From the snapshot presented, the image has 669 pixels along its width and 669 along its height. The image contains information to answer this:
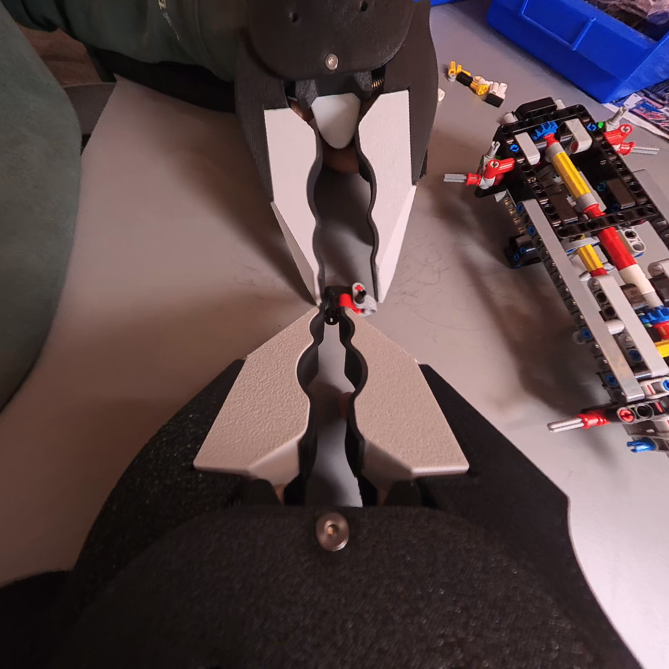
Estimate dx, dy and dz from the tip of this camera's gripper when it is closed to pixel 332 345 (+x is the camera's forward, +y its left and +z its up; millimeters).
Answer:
(17, 1, -21)

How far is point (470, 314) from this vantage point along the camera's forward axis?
18.5 centimetres

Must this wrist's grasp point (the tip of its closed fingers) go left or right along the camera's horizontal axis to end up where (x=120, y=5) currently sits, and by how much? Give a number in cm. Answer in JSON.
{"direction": "left", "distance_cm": 16.2}

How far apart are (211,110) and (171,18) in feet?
0.182

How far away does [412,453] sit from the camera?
0.219 ft

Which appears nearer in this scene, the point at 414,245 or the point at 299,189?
the point at 299,189

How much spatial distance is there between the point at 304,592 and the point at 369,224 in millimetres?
149

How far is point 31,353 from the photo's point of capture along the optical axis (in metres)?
0.152

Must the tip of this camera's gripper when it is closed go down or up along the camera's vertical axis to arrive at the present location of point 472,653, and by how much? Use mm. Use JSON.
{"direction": "down", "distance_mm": 57}

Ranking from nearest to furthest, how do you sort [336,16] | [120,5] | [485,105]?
1. [336,16]
2. [120,5]
3. [485,105]

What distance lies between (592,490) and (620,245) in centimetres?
13.1

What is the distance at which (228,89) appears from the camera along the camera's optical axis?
24.1cm

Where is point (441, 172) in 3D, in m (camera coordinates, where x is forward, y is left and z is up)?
(0.238, -0.090, 0.137)

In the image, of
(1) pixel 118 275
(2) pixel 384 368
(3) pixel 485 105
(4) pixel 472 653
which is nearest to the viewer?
(4) pixel 472 653

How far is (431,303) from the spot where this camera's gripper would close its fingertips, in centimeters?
7.3

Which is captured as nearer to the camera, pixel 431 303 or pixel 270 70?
pixel 270 70

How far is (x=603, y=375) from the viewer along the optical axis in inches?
5.46

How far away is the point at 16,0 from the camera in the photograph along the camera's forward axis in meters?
0.220

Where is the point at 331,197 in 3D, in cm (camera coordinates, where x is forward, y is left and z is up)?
(21.8, 0.2, 10.6)

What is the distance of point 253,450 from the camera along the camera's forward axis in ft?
0.220

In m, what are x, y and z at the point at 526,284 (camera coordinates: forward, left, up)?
(0.197, -0.135, 0.035)

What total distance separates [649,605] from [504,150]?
0.251m

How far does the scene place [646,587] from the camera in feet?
0.434

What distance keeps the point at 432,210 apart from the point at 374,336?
0.160m

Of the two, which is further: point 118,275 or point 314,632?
point 118,275

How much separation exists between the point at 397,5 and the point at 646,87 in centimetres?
39.7

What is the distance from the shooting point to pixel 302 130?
0.139 meters
